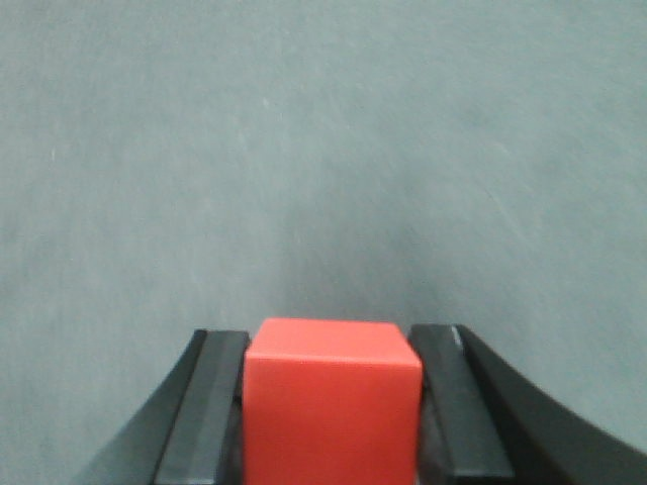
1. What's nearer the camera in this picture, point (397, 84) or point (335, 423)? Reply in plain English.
Pretty sure it's point (335, 423).
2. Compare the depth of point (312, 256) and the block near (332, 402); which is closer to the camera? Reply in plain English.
Looks like the block near (332, 402).
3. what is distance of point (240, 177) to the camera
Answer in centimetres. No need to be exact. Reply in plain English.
The depth is 33 cm.
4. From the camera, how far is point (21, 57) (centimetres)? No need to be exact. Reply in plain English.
I'd estimate 36 cm.
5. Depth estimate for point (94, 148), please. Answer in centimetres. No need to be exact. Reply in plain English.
It's 33 cm away.
